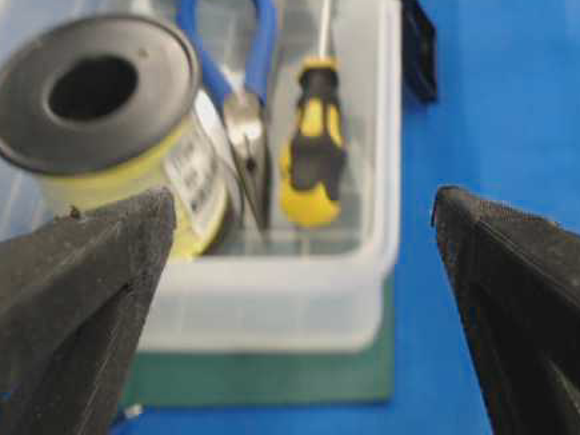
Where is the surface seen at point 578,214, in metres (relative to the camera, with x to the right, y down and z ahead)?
(0.122, -0.001, 0.360)

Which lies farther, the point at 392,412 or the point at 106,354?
the point at 392,412

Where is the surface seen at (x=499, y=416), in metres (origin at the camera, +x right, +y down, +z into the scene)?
(0.032, 0.030, 0.130)

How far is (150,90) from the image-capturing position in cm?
30.0

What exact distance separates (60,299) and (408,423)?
0.760 ft

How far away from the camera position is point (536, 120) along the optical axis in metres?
0.39

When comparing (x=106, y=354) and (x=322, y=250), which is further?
(x=322, y=250)

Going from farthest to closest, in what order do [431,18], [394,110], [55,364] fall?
[431,18]
[394,110]
[55,364]

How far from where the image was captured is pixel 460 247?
0.15 m

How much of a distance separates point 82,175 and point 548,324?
205 mm

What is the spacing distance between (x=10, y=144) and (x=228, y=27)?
17.4cm

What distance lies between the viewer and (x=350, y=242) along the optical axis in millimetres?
361

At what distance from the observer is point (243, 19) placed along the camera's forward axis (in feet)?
1.43

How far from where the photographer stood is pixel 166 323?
0.33 metres

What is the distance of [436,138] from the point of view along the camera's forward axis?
39.1 centimetres

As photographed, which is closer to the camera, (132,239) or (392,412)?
(132,239)

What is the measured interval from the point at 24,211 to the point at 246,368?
0.405 ft

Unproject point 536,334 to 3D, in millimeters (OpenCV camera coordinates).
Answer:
(32, 15, 111)

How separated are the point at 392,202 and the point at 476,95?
0.14 meters

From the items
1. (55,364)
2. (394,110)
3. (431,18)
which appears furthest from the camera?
(431,18)

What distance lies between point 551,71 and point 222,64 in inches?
6.30

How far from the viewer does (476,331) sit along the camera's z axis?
141 mm

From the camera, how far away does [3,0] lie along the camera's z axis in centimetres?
36.3
